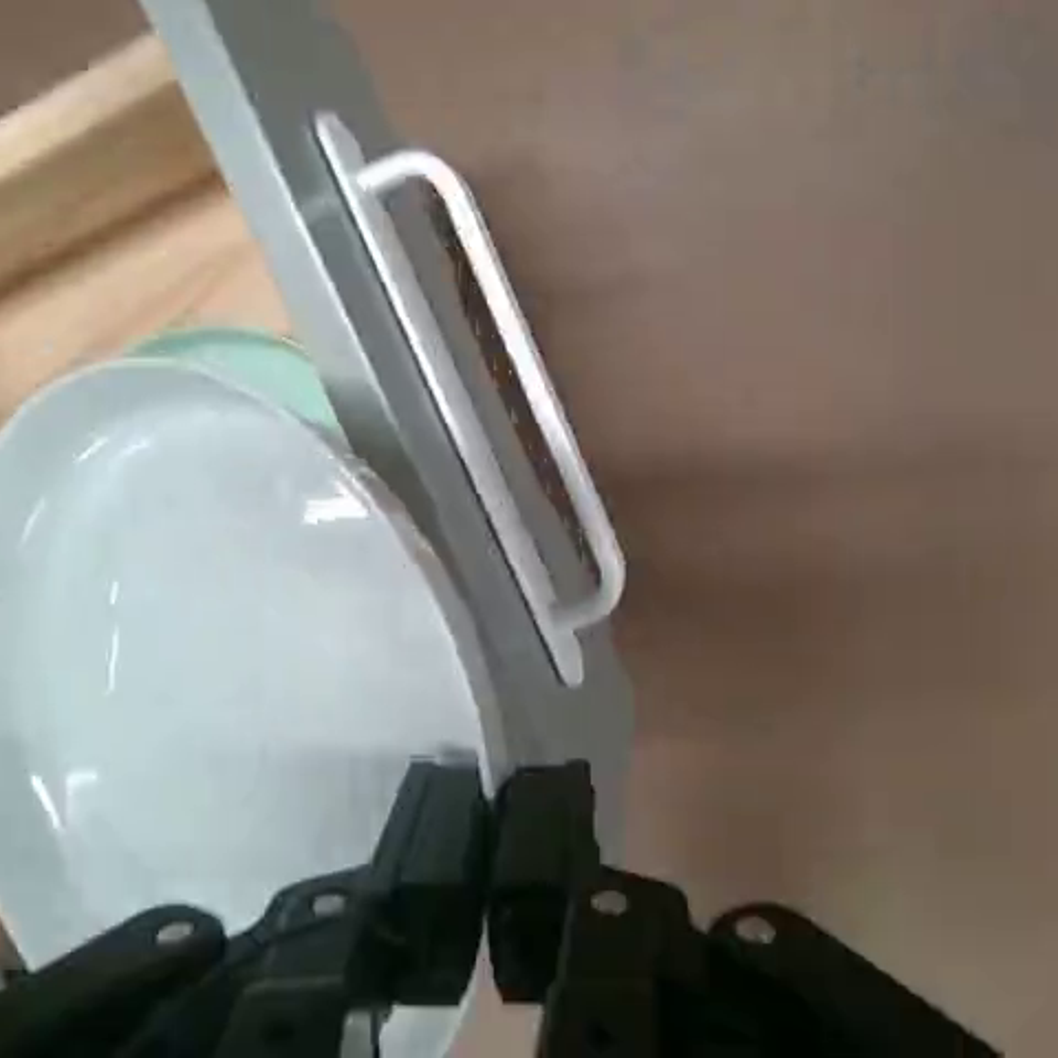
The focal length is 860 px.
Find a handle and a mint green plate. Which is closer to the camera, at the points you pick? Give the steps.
Handle: at (362, 181), depth ≈ 26.9 cm
Mint green plate: at (254, 362), depth ≈ 36.9 cm
Depths: 26.9 < 36.9
Closer: handle
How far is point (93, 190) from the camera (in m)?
0.323
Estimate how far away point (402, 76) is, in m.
0.496
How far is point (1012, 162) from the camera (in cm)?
46.2
